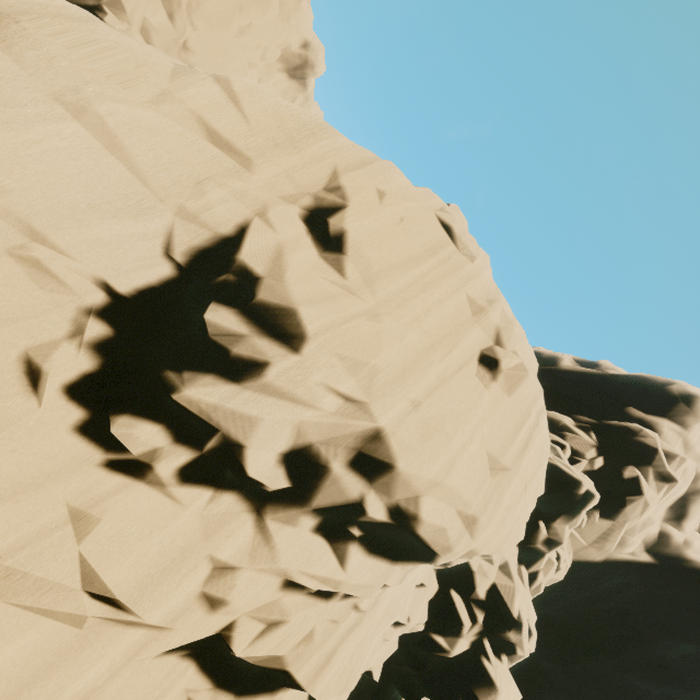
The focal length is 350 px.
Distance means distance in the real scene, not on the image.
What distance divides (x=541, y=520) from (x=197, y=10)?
112ft

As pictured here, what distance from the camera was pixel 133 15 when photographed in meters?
20.6

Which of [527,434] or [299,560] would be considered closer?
[299,560]

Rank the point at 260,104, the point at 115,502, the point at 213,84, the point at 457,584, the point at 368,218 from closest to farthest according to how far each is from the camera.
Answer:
the point at 115,502 → the point at 213,84 → the point at 260,104 → the point at 368,218 → the point at 457,584

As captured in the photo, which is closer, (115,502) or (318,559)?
(115,502)

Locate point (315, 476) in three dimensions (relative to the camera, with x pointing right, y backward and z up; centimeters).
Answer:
(-63, -642, -232)

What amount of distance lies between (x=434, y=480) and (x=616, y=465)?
19.8 m

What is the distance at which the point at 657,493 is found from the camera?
20.0 metres

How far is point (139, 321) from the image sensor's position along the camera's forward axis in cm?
656

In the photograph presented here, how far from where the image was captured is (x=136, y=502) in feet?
18.8

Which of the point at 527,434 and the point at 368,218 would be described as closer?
the point at 368,218

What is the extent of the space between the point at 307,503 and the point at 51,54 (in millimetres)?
8550

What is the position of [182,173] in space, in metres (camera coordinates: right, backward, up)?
(-3.27, -6.82, 3.44)

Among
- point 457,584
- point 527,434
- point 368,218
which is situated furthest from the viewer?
point 457,584

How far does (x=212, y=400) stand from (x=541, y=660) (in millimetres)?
32554

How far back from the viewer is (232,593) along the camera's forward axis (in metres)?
6.04

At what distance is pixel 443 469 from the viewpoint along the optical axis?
686cm

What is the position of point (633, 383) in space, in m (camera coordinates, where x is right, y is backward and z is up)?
(19.29, -23.78, -2.27)

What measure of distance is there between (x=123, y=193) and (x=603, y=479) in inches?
1002

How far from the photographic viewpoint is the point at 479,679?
12.9 metres

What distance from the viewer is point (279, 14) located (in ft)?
81.7

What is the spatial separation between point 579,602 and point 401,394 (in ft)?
87.5

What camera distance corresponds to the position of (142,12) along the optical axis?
20.6m
